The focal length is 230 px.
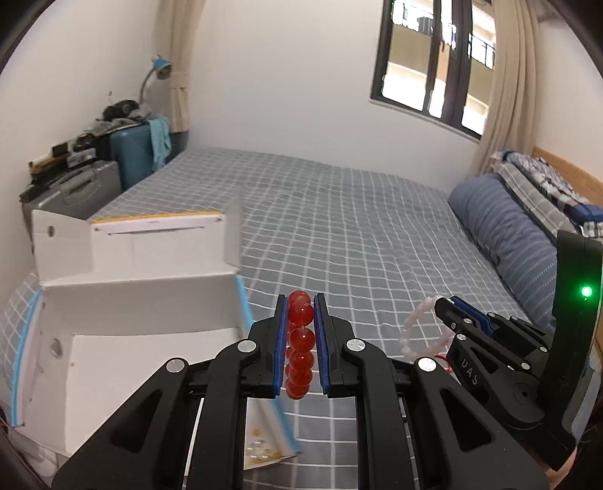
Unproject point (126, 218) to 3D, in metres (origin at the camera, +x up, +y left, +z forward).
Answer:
(0.065, 0.397, 0.420)

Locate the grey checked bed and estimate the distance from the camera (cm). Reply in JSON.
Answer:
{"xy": [339, 225], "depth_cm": 74.3}

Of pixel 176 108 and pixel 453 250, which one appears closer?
pixel 453 250

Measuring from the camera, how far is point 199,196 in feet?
2.572

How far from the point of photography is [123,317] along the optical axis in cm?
26.3

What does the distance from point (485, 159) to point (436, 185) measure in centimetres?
35.9

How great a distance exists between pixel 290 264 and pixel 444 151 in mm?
1129

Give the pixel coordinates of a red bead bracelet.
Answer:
(300, 339)

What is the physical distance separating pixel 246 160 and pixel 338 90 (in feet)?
1.936

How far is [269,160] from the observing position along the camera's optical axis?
3.583 ft

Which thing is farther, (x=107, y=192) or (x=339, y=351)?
(x=107, y=192)

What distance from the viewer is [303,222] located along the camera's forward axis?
73.1 centimetres

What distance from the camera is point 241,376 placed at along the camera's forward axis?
6.4 centimetres

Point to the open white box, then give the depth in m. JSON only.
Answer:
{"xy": [143, 301], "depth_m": 0.263}

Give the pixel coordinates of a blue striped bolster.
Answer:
[505,241]

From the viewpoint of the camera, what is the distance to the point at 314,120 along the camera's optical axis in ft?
3.460

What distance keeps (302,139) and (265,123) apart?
0.216 metres

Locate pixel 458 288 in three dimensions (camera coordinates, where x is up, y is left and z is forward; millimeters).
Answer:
(-116, -451, 541)

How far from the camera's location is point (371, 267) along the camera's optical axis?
1.884 ft

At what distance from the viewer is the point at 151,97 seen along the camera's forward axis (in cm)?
92.5
